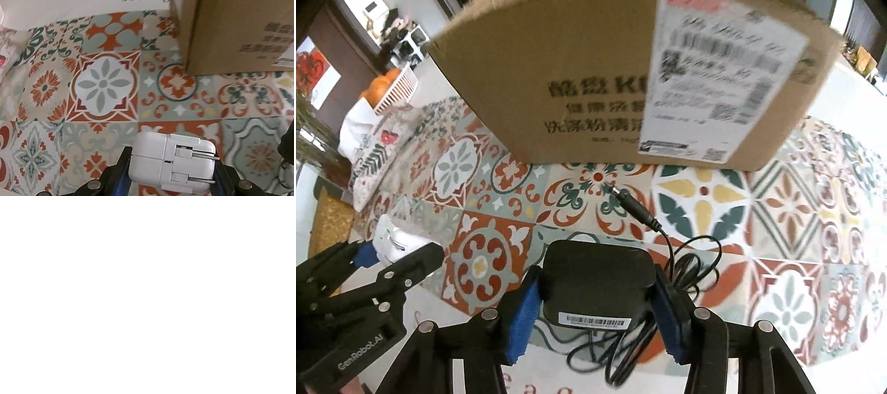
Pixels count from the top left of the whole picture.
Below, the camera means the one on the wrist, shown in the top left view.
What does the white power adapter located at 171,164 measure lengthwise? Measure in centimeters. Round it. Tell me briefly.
Roughly 4 centimeters at its longest.
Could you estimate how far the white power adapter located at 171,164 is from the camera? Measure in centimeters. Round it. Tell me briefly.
The camera is 8 centimeters from the white power adapter located at 171,164.
